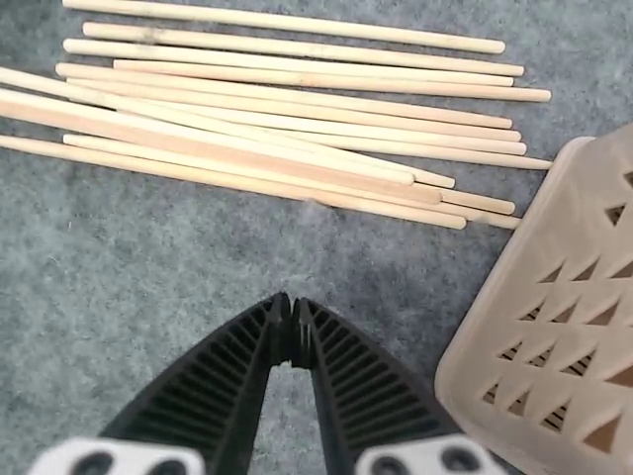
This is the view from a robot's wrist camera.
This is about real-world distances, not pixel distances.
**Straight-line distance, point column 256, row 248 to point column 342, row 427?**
It's about 10.8 centimetres.

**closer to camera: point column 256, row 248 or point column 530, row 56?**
Point column 256, row 248, I think.

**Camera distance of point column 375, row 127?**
Approximately 19.8 centimetres.

